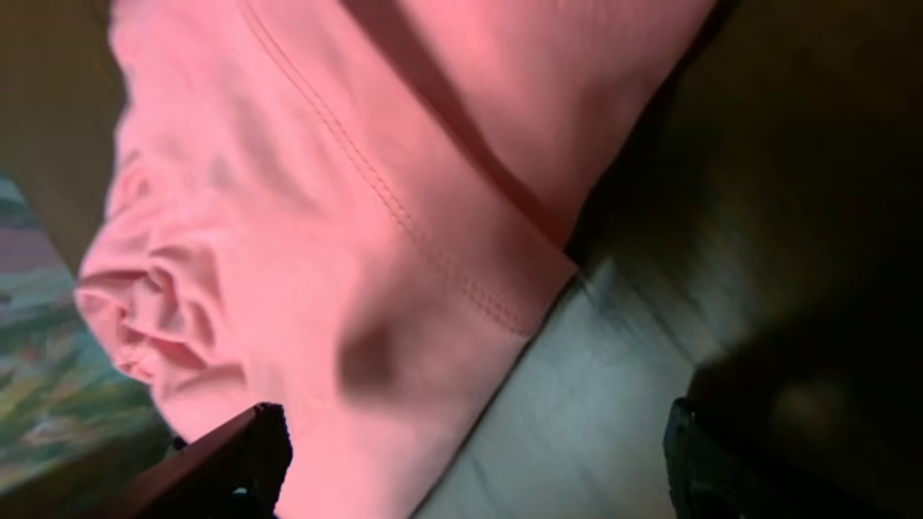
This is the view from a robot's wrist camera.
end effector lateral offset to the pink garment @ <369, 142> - 1.7 cm to the left.
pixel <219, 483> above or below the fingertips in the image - Below.
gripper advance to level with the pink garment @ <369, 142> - 1.9 cm.
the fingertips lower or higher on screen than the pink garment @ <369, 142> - Lower.
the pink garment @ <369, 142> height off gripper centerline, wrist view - 5.3 cm up.
